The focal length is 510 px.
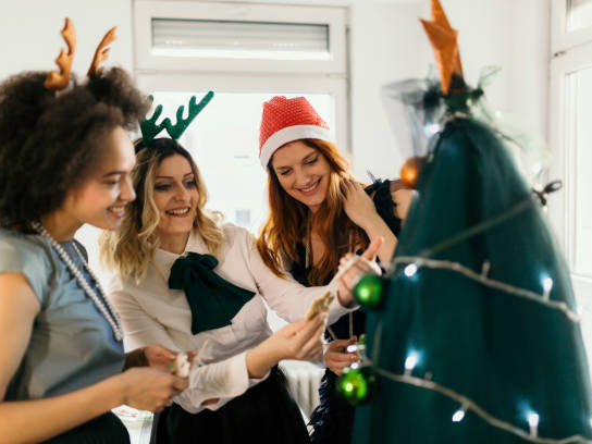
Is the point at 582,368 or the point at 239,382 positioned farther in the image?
the point at 239,382

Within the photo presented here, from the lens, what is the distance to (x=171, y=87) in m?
3.08

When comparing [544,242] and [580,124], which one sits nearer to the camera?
[544,242]

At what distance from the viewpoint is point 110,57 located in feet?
9.59

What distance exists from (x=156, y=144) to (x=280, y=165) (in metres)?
0.44

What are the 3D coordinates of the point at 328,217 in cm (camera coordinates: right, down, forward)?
(10, -2, 166)

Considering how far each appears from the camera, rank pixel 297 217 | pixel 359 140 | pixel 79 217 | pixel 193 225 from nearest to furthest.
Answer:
pixel 79 217
pixel 193 225
pixel 297 217
pixel 359 140

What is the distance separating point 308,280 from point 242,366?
52 cm

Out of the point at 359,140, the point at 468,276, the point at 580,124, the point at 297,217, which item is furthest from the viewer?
the point at 359,140

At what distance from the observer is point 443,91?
0.83m

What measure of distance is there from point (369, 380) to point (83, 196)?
0.60 metres

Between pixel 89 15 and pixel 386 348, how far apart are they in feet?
9.22

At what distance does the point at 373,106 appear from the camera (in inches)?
128

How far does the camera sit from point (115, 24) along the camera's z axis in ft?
9.54

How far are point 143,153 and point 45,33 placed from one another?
1.99 meters

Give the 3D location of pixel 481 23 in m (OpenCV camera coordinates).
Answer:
(1.02, -1.09, 2.79)

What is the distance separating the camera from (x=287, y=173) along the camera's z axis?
167 cm

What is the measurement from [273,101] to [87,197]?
37.4 inches

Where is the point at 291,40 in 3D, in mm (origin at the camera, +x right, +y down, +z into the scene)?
(-31, -1144, 3223)

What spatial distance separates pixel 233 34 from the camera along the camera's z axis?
10.3 ft

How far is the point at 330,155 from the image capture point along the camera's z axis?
1.70 m

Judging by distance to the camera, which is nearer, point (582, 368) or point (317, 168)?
point (582, 368)

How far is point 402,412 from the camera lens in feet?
2.61
